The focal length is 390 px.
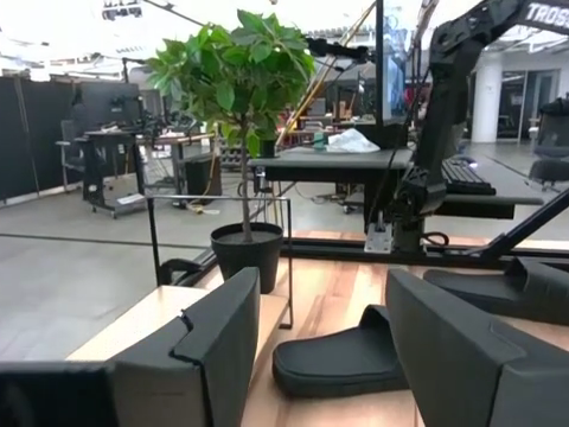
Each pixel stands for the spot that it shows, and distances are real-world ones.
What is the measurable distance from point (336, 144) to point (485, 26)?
2.557 ft

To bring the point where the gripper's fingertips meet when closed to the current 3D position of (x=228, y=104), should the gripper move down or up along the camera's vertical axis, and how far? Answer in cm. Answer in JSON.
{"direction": "up", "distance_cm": 17.5}

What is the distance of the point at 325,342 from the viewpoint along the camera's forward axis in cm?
45.1

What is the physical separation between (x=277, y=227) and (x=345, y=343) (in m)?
0.274

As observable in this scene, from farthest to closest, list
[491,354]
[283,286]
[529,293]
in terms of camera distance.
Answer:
[283,286] → [529,293] → [491,354]

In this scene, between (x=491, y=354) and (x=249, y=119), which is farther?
(x=249, y=119)

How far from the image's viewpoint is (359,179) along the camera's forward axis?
3.461 ft

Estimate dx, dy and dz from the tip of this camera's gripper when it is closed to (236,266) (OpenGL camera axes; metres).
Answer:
(-0.088, -0.064, -0.501)

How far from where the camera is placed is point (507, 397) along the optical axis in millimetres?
55

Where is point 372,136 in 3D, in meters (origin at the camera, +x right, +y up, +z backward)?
(0.295, 0.256, -1.283)

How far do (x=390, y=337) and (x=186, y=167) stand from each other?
4.547m

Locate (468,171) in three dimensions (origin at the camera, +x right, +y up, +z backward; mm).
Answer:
(572, 131, -1181)

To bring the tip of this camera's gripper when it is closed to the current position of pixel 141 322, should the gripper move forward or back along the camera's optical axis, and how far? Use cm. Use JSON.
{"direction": "forward", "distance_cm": 34.6}

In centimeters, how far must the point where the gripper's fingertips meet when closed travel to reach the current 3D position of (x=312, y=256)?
69.2

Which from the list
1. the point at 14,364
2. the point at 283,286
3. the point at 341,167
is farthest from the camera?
the point at 341,167

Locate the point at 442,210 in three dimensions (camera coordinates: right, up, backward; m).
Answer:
(0.417, 0.008, -1.005)

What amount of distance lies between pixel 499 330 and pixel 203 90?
0.558 metres

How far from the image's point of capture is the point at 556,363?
56 millimetres

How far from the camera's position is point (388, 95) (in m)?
1.212

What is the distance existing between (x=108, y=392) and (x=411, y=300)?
6.8 cm

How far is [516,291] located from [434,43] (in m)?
0.405

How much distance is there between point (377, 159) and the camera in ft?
3.476

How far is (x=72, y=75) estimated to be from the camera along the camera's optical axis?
17.115 feet

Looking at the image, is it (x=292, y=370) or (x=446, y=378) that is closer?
(x=446, y=378)

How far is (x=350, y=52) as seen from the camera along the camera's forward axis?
131.2 cm

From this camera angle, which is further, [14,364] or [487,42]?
[487,42]

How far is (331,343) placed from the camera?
447mm
